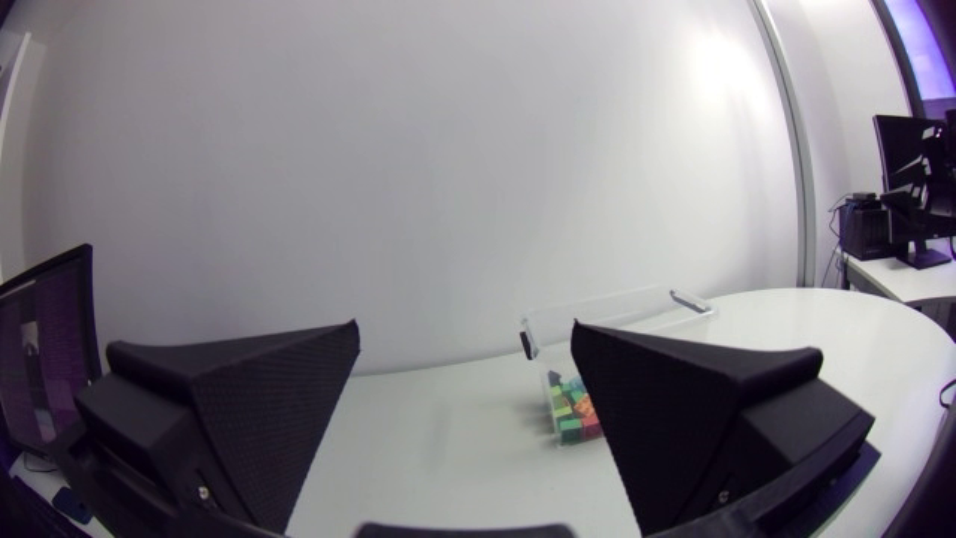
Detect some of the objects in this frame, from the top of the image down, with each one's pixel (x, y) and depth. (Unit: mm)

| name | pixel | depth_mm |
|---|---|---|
| clear plastic box | [545, 336] | 557 |
| colorful block | [592, 428] | 416 |
| colorful block | [571, 431] | 419 |

